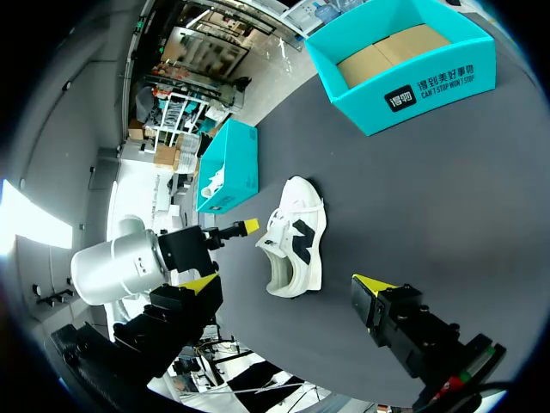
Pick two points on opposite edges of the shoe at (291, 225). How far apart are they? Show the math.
True size ≈ 28.8 cm
Edges: (286, 298), (296, 175)
Apparent size = √((296 − 286)² + (298 − 175)²) = 123 px
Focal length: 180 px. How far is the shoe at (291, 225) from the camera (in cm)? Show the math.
Distance from the camera = focal length × true size ÷ apparent size = 180 × 28.8 ÷ 123 = 42.1 cm
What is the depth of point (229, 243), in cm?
79.8
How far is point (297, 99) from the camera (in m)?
0.53
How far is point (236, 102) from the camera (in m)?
2.77
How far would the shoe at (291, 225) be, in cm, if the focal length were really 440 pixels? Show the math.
Distance from the camera = focal length × true size ÷ apparent size = 440 × 28.8 ÷ 123 = 103.0 cm
